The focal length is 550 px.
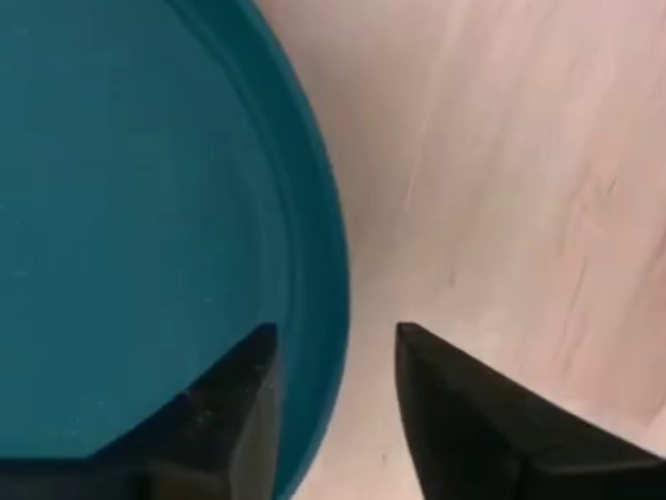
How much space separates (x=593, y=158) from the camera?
0.128 meters

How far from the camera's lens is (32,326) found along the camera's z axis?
0.140 m

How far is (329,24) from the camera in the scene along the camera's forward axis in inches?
4.85

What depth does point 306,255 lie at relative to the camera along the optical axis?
13.1cm

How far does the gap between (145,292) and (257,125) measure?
0.169ft

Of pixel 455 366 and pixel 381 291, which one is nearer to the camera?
pixel 455 366

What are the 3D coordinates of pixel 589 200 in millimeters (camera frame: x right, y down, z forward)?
(59, -11, 131)

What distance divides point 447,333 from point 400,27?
0.075 metres

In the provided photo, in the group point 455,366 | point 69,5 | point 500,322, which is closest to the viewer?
point 455,366

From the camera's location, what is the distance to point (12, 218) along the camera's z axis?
13.1 centimetres

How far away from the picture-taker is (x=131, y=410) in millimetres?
146

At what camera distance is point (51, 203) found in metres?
0.130

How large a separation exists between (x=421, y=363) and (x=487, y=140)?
6.2 centimetres

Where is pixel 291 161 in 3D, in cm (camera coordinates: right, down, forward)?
(-1.0, -2.0, 12.6)

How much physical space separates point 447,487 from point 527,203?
73mm

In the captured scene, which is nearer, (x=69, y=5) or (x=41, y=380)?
(x=69, y=5)

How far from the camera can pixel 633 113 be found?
0.125 m

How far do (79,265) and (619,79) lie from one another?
13.4 cm

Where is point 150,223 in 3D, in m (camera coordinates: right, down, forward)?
(-0.045, -0.006, 0.132)

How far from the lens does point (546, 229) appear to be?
13.3cm

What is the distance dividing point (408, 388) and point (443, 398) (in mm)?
17

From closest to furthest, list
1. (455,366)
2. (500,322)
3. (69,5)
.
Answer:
(455,366), (69,5), (500,322)

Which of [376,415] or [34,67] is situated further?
[376,415]
